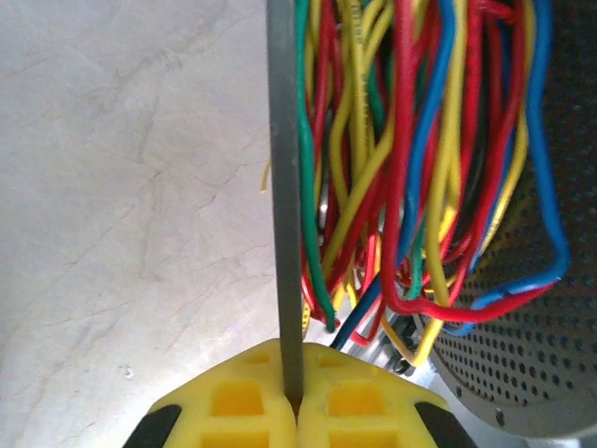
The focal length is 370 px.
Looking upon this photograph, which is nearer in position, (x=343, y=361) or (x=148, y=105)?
(x=343, y=361)

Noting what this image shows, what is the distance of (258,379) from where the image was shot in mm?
72

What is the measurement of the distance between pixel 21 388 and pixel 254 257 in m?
0.201

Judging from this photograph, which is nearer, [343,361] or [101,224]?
[343,361]

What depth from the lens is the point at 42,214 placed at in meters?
0.252

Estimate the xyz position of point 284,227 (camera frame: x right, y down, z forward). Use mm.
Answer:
(-1, 0, 58)

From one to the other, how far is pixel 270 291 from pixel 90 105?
22.6 centimetres

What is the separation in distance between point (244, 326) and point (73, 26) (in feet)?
0.934

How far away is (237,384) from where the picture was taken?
0.234 ft

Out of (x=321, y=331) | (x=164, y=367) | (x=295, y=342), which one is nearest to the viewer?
(x=295, y=342)

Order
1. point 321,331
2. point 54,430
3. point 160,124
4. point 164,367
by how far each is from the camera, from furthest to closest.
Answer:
point 321,331
point 160,124
point 164,367
point 54,430

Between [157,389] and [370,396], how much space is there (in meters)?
0.269

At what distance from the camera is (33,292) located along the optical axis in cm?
24.4

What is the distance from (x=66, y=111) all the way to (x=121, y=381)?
0.205 meters

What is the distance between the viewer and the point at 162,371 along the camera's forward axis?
0.960ft

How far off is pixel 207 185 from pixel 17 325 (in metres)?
0.175

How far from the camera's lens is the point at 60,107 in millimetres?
267

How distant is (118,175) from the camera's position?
28.8 cm

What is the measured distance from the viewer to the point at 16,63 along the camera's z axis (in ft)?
0.828

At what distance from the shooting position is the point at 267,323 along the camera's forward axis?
0.362 meters

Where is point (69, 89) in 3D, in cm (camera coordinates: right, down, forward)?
(-16.8, -10.2, 27.2)

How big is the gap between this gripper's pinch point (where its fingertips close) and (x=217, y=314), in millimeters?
250

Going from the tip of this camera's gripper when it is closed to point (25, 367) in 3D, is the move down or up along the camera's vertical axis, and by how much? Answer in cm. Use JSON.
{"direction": "down", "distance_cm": 5.8}

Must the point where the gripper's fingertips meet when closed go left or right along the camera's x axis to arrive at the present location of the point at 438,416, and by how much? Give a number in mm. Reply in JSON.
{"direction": "right", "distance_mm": 23}

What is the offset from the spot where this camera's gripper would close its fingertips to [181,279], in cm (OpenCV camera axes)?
(-9.6, 1.1, 21.8)

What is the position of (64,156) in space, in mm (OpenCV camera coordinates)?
(-167, -50, 265)
